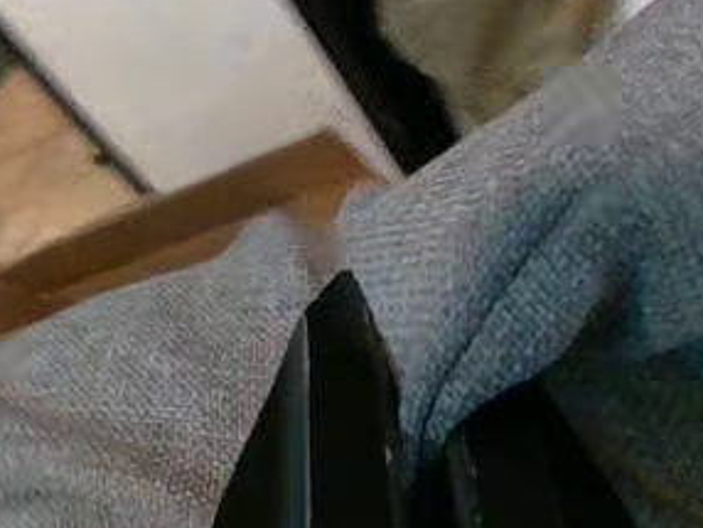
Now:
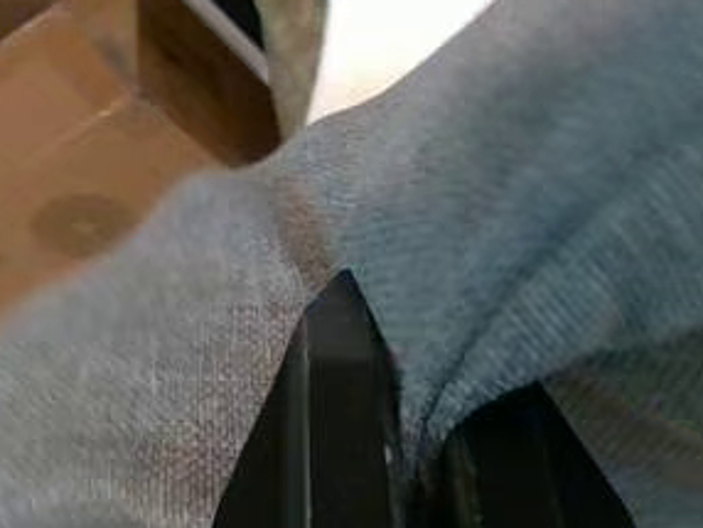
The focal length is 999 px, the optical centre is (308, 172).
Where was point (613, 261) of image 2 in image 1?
moved
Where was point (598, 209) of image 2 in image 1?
moved
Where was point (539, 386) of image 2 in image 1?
on the gripper
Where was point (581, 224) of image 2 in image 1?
moved
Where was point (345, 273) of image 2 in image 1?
on the gripper
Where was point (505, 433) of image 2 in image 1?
on the gripper
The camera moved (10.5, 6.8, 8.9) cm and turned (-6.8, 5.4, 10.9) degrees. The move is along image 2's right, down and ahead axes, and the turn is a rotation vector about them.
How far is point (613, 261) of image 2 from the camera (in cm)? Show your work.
Same point in image 1: it moved, so can't triangulate
Depth by eye ~ 8.0 cm
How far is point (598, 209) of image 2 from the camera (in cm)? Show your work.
Same point in image 1: it moved, so can't triangulate
Depth by eye ~ 8.1 cm
